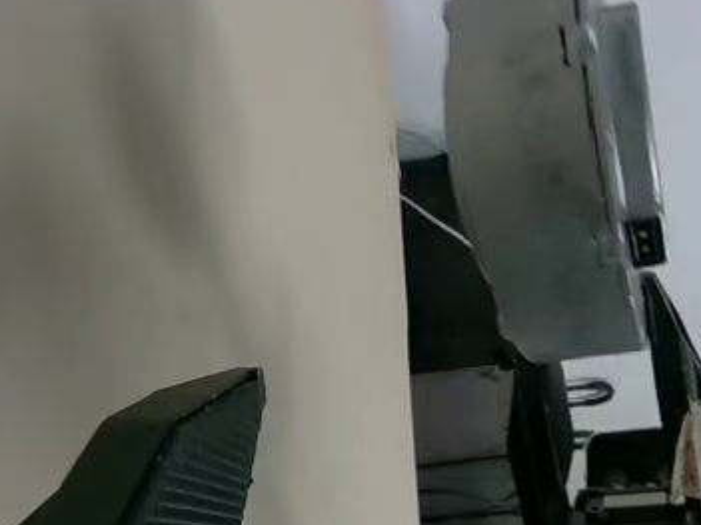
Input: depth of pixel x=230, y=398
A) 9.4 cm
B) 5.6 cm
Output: A
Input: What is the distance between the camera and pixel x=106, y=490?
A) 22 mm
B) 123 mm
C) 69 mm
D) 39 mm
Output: C
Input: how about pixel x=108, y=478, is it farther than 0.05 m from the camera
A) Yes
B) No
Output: A
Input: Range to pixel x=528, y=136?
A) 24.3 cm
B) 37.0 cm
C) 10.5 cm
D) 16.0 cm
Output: C
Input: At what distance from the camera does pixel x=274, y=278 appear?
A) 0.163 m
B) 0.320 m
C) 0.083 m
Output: B
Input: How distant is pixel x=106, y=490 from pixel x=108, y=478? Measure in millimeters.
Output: 2 mm
